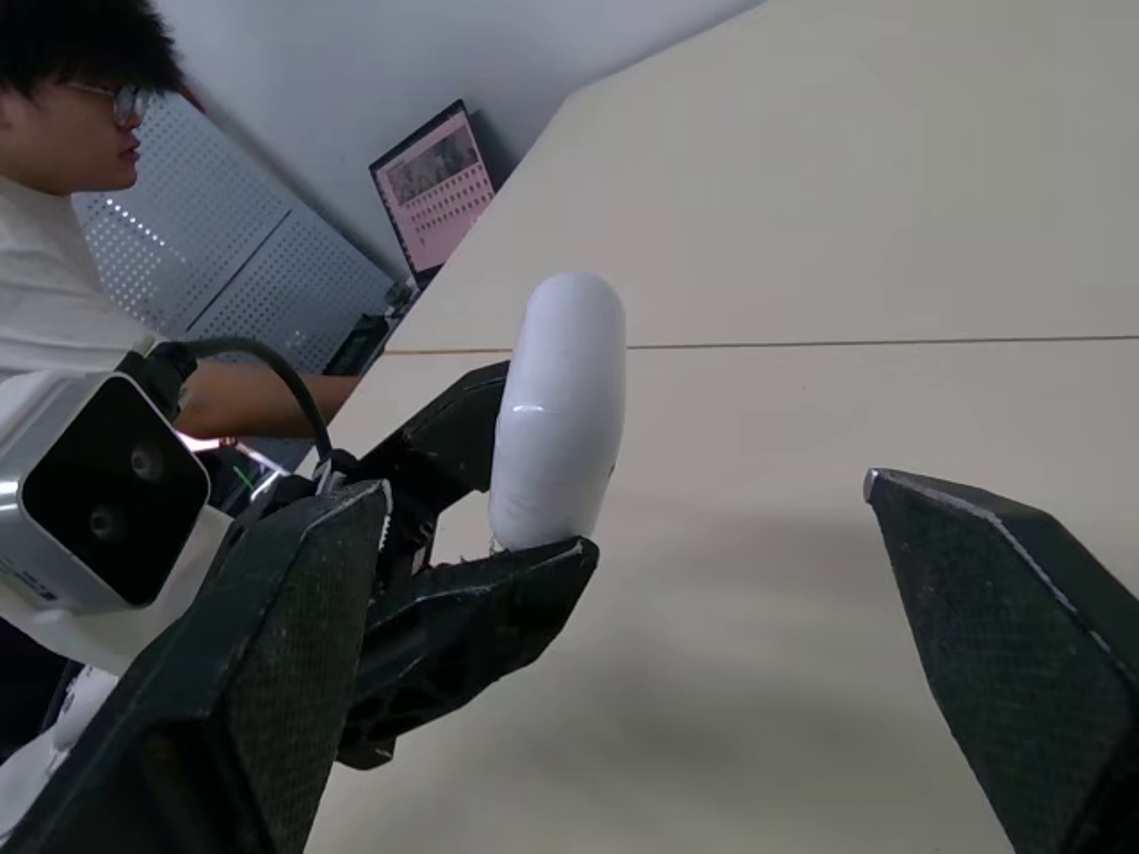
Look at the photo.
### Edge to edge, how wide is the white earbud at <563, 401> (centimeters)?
2.1 cm

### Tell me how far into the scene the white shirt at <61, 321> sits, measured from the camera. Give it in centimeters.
77.3 cm

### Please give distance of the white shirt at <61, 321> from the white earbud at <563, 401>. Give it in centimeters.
87.9 cm

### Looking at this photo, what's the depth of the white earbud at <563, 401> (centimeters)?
11.6 cm

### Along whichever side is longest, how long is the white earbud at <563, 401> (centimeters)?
5.2 cm

